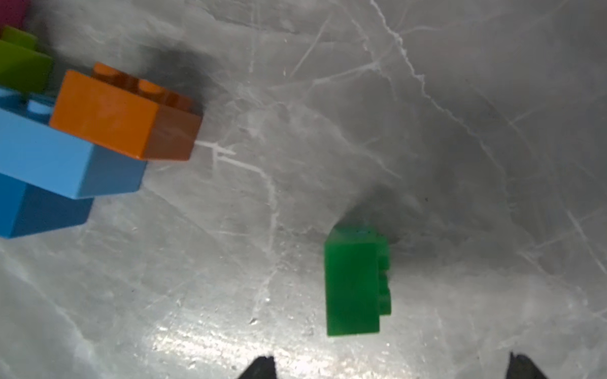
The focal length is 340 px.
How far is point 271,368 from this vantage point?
0.097 meters

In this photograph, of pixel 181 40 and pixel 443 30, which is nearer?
pixel 443 30

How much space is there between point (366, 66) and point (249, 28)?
53 millimetres

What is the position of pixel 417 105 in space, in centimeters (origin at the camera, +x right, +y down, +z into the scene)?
(5.1, -3.5, 14.4)

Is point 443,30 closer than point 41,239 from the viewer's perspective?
Yes

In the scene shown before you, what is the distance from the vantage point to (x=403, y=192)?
0.483 ft

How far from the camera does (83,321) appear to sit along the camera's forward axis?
17.5 centimetres

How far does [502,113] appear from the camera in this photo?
138 mm

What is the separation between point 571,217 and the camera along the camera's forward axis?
0.134m

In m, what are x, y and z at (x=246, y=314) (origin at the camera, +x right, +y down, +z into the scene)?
(-0.023, 0.051, 0.162)

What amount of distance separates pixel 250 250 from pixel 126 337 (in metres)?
0.064

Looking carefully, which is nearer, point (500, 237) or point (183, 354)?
point (500, 237)

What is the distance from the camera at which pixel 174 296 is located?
0.168 meters

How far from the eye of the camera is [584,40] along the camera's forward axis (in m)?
0.129

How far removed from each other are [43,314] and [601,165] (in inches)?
10.04

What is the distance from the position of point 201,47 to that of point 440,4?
0.106 meters

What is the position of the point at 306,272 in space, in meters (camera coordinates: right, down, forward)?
(0.003, 0.034, 0.157)

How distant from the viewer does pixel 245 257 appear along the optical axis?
0.161m

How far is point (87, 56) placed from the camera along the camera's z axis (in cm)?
16.9

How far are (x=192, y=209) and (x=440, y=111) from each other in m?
0.117

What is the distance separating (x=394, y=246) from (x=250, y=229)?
64 millimetres
